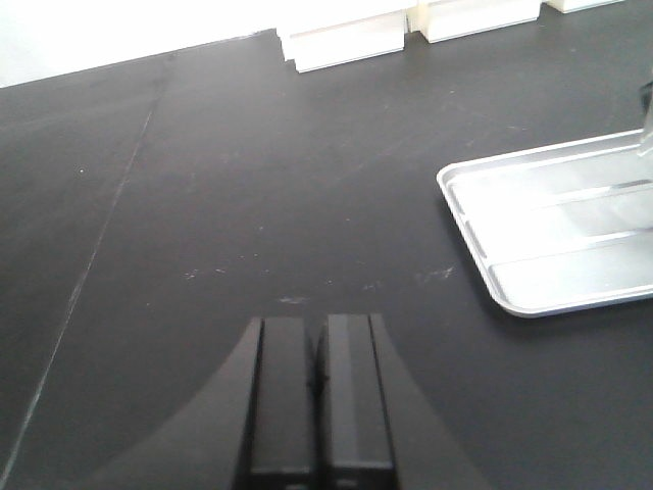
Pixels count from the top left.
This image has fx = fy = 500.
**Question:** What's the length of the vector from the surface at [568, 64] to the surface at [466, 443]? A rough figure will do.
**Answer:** My estimate is 0.40 meters.

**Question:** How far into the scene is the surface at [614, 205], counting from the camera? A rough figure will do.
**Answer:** It's 0.32 meters away.

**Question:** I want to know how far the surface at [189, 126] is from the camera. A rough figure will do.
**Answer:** Estimated at 0.54 meters.

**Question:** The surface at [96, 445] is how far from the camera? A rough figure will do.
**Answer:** 0.26 meters, roughly.

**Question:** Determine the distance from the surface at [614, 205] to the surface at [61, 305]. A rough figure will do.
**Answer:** Just about 0.37 meters.

